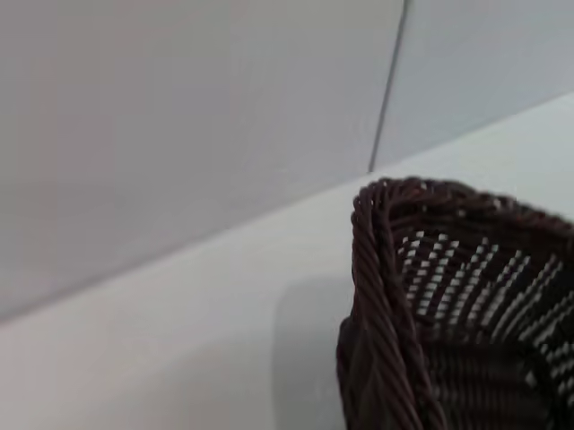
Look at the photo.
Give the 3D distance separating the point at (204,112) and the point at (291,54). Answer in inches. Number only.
2.7

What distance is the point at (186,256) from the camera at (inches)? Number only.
17.9

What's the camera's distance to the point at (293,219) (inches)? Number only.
19.7

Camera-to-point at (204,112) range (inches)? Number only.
14.0

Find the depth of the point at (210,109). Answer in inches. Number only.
14.0

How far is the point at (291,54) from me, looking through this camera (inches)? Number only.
14.1

